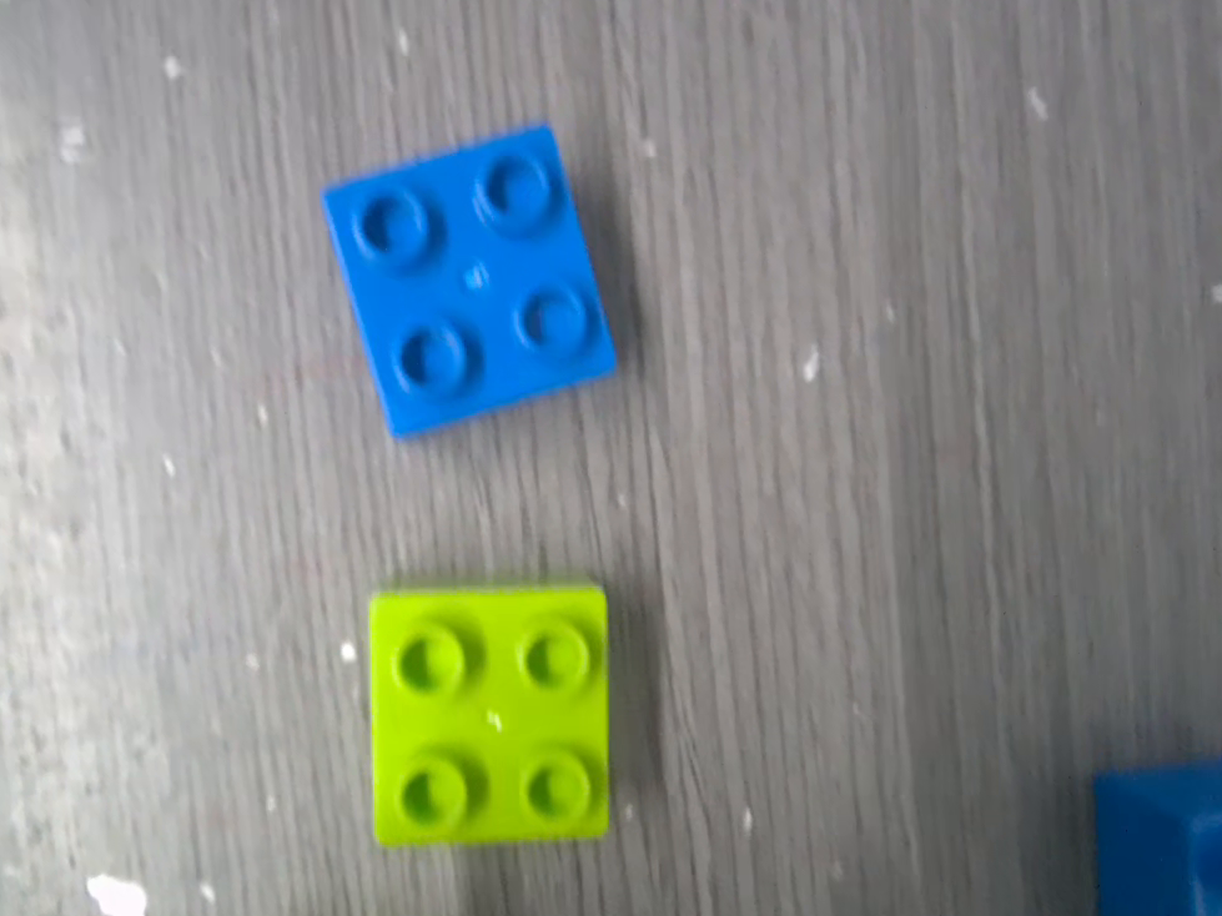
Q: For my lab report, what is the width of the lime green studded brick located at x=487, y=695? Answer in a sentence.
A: The real-world width of the lime green studded brick located at x=487, y=695 is close to 1.2 in.
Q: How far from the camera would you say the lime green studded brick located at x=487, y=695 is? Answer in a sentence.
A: From where the picture was taken, the lime green studded brick located at x=487, y=695 is about 4.4 in away.
